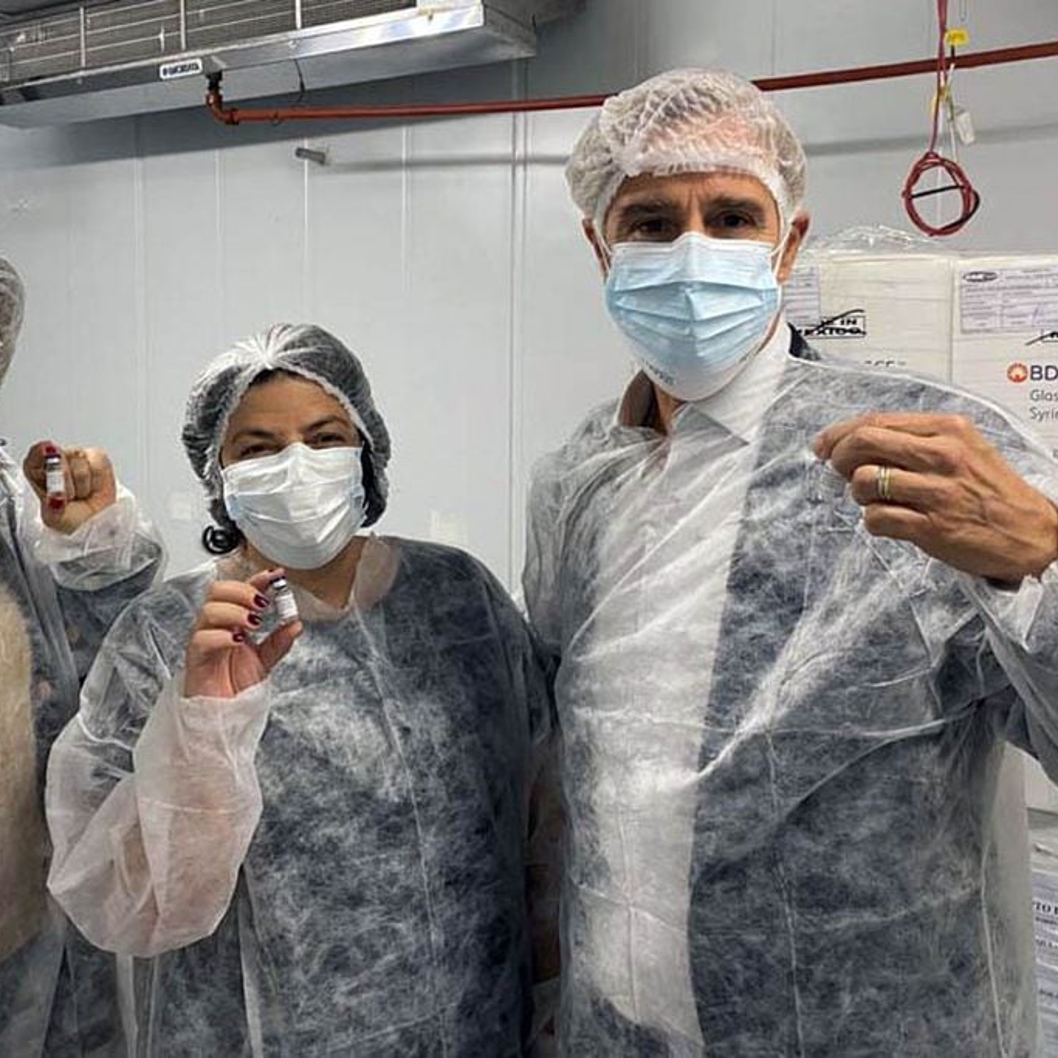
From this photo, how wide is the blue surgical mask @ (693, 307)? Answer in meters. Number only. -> 0.15
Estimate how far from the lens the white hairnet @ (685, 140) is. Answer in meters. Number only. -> 1.46
